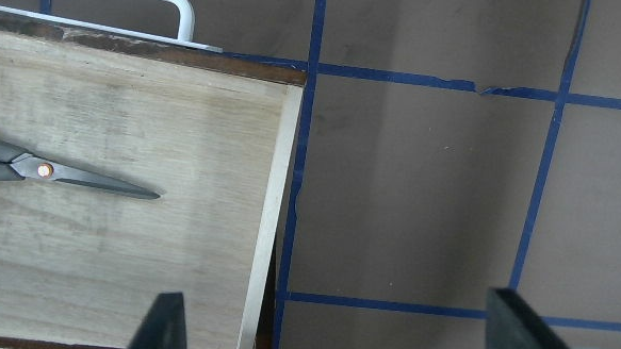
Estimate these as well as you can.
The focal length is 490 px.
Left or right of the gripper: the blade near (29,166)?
left

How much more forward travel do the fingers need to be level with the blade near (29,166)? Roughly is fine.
0.18 m

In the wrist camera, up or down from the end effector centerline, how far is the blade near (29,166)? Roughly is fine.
up by 0.01 m

